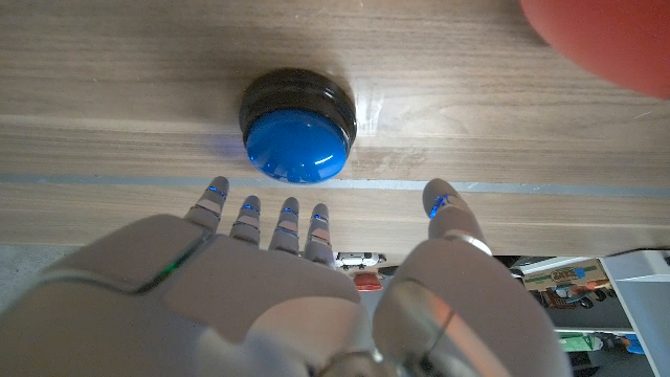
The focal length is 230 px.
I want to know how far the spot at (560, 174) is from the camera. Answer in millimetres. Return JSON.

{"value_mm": 234}

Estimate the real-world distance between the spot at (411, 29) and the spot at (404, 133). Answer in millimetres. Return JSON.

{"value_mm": 76}

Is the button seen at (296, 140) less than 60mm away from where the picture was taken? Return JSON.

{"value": false}

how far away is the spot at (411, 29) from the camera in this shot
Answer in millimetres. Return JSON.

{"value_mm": 122}

